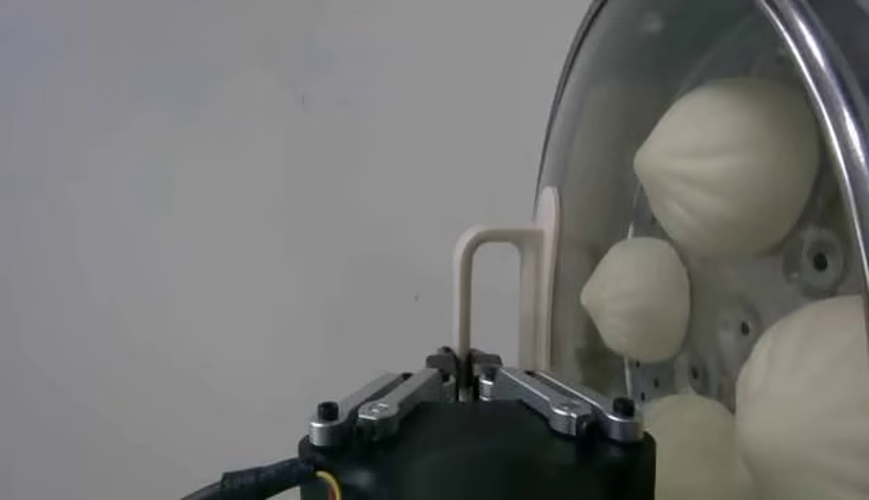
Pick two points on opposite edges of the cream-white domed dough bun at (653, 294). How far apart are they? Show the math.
True size ≈ 6.0 cm
Edge pixels: (596, 326), (688, 275)
Size in pixels = sqrt((688 - 596)^2 + (326 - 275)^2) = 105 px
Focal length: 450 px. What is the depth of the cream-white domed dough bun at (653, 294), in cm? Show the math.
Depth = focal length * true size / size in pixels = 450 * 6.0 / 105 = 25.7 cm
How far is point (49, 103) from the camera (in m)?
0.50
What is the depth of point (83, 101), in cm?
50.3
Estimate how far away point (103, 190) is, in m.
0.51
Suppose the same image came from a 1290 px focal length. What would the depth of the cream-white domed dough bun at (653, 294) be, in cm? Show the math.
Depth = focal length * true size / size in pixels = 1290 * 6.0 / 105 = 73.7 cm
